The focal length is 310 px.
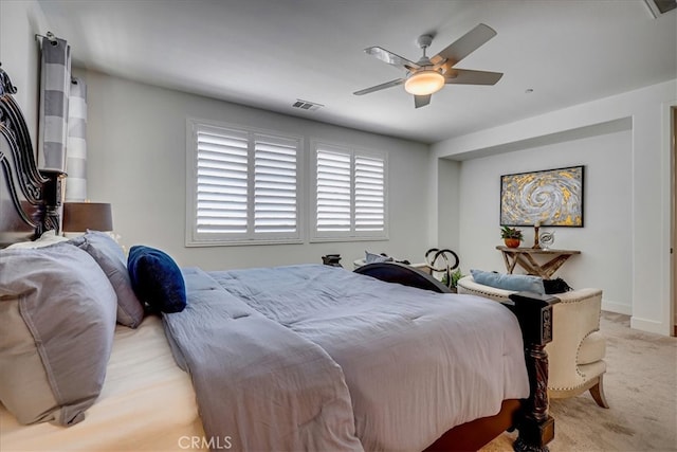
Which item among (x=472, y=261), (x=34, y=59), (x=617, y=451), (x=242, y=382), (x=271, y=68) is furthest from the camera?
(x=472, y=261)

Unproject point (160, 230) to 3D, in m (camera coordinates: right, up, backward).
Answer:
(-2.04, -0.05, -3.59)

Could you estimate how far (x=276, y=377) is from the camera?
0.88 metres

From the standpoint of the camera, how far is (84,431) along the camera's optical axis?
0.71 meters

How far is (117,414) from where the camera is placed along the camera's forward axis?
748 mm

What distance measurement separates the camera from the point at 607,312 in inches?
166

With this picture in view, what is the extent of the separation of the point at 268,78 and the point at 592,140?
4.51 m

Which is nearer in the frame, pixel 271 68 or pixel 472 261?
pixel 271 68

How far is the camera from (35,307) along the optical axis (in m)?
0.76

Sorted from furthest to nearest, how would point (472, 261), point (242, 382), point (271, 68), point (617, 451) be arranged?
1. point (472, 261)
2. point (271, 68)
3. point (617, 451)
4. point (242, 382)

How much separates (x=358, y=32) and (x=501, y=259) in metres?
4.56

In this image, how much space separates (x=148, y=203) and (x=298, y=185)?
1.88m

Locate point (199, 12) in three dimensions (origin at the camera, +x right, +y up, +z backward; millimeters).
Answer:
(-1020, 1566, -2297)

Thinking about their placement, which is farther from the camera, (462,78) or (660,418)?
(462,78)

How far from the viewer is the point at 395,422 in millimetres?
1049

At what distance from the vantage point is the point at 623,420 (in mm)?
1865

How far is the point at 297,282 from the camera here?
2.21 meters

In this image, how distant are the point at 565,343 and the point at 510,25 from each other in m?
2.36

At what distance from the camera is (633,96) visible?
3.61 metres

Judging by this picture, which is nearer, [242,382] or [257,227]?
[242,382]

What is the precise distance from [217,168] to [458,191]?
4563mm

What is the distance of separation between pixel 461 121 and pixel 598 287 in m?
3.01

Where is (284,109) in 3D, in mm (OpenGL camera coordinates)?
(-736, 1571, -4230)
